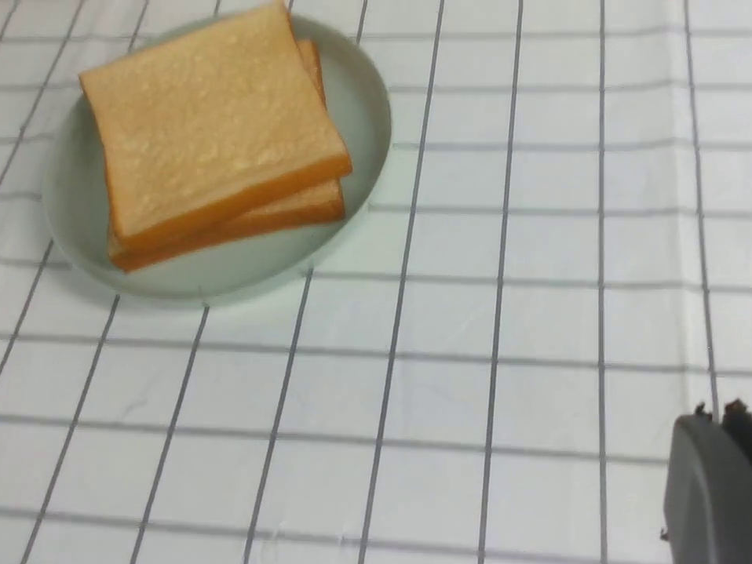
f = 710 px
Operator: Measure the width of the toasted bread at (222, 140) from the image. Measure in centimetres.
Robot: 11.1 centimetres.
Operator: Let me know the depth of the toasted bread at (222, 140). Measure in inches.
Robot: 13.7 inches.
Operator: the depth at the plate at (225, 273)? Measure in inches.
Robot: 14.2 inches.
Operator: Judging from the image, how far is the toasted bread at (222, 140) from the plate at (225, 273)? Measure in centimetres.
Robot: 6.6 centimetres.
